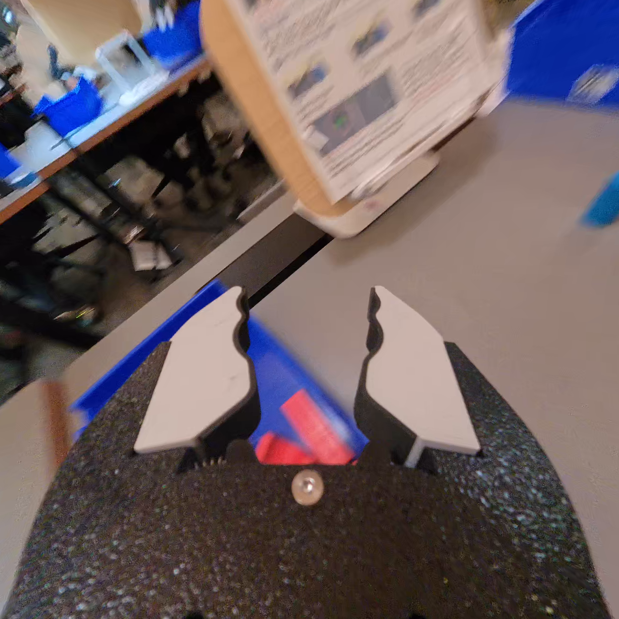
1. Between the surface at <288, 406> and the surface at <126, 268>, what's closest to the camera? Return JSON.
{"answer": "surface at <288, 406>"}
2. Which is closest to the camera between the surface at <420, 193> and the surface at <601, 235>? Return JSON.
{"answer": "surface at <601, 235>"}
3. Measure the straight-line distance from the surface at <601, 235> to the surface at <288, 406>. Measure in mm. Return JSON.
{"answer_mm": 428}
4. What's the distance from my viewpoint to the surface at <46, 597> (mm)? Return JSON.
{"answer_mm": 40}
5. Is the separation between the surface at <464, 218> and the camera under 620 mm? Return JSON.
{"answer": true}
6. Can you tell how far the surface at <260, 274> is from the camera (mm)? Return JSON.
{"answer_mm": 444}
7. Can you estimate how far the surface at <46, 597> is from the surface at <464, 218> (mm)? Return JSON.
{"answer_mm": 469}
